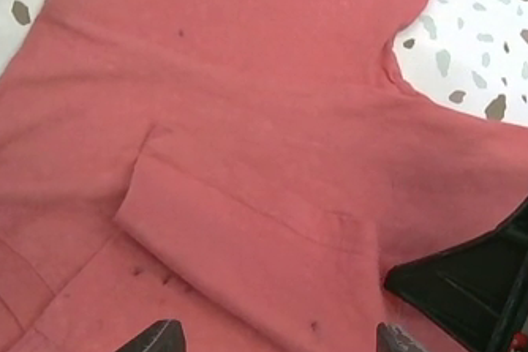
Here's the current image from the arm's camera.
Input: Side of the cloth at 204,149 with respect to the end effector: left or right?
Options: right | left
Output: left
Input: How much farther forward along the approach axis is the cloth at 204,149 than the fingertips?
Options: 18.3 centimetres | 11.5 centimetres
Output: 18.3 centimetres
